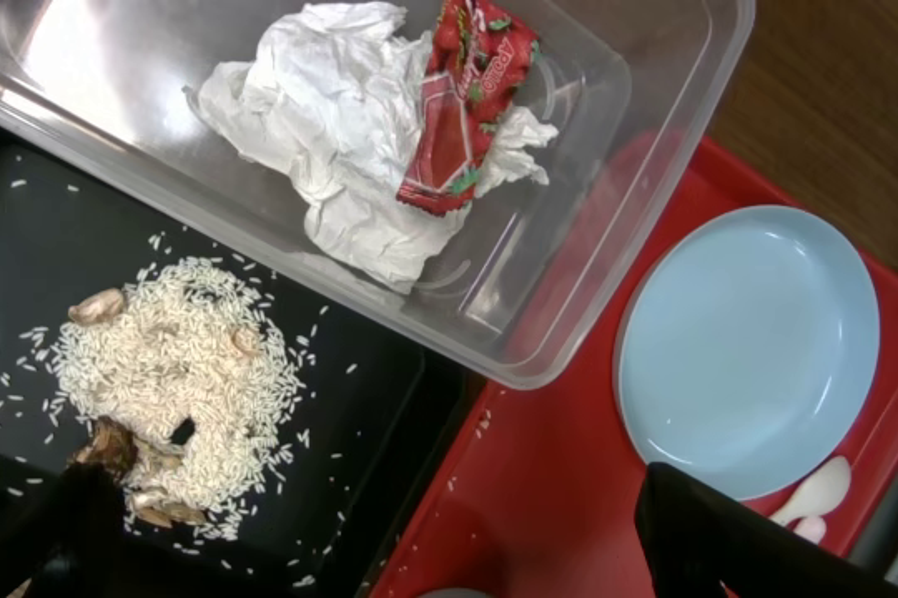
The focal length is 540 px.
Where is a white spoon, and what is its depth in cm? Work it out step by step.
Pixel: (820, 492)
Opposite edges: (793, 520), (849, 464)
Span in the image = √((849 − 793)² + (520 − 464)²) = 79 px
Physical span ≈ 5.5 cm
Depth = focal length × physical span / span in the image = 540 × 5.5 / 79 = 37.6 cm
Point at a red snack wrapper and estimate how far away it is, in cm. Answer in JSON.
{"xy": [484, 52], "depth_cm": 27.0}
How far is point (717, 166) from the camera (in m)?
0.316
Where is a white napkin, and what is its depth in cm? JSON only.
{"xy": [315, 113], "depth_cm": 25.9}
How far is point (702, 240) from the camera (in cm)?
32.9
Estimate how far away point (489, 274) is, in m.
0.306
